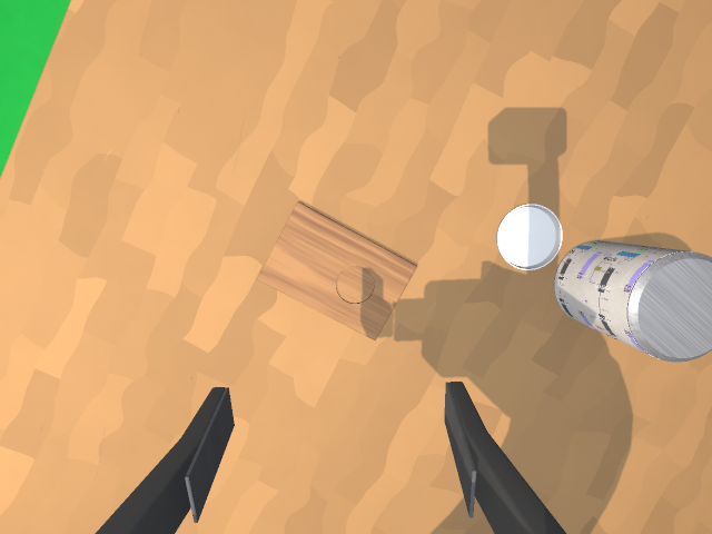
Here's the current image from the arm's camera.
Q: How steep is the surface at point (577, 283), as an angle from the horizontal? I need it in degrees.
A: approx. 90°
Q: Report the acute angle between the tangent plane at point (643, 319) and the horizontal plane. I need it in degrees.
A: approx. 2°
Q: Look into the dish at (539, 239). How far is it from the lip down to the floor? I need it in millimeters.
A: approx. 7 mm
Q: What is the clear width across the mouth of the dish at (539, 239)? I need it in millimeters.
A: approx. 54 mm
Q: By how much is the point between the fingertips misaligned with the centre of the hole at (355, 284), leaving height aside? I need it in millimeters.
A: approx. 17 mm
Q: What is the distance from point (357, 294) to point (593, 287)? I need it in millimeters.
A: approx. 181 mm
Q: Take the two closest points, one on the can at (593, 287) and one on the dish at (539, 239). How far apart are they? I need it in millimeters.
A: approx. 9 mm
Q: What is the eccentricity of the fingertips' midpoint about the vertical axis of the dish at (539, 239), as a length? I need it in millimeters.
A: approx. 169 mm
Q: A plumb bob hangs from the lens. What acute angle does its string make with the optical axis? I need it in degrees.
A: approx. 8°
